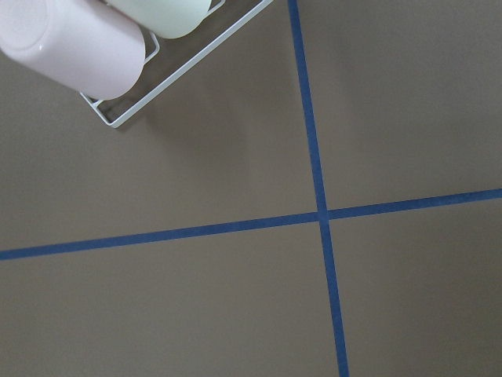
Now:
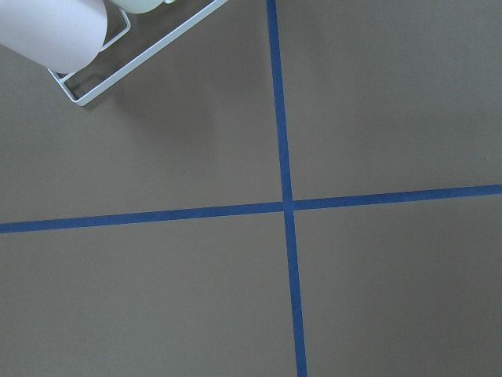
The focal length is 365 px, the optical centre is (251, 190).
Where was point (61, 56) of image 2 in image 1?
[105, 84]
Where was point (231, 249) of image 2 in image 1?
[269, 261]
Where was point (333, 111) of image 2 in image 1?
[362, 121]
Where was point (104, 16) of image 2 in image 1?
[142, 45]
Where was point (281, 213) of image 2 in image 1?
[317, 223]
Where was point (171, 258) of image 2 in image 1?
[210, 272]
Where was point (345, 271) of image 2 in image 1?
[382, 277]
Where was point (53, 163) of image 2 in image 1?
[91, 185]
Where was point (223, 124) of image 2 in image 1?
[254, 139]
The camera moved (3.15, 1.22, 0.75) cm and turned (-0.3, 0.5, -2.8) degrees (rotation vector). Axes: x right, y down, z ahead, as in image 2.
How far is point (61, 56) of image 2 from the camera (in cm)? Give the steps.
Same point in image 1: (105, 84)
Lens distortion: small
Corrected for the turn = (105, 84) rotated by (0.3, -0.5, 2.8) degrees = (106, 74)
Shift in x = 106 − 61 = 45 px
Pixels from centre = 106 − 251 = -145 px
Depth = (focal length × move right − pixels from centre × move ahead) ÷ shift = (365 × 3.15 − (-145) × 0.75) ÷ 45 = (1149.75 − (-108.75)) ÷ 45 = 1258.5 ÷ 45 = 28.0 cm
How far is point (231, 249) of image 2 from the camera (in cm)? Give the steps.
Same point in image 1: (269, 261)
Lens distortion: small
Corrected for the turn = (269, 261) rotated by (0.3, -0.5, 2.8) degrees = (262, 260)
Shift in x = 262 − 231 = 31 px
Pixels from centre = 262 − 251 = 11 px
Depth = (focal length × move right − pixels from centre × move ahead) ÷ shift = (365 × 3.15 − 11 × 0.75) ÷ 31 = (1149.75 − 8.25) ÷ 31 = 1141.5 ÷ 31 = 36.8 cm
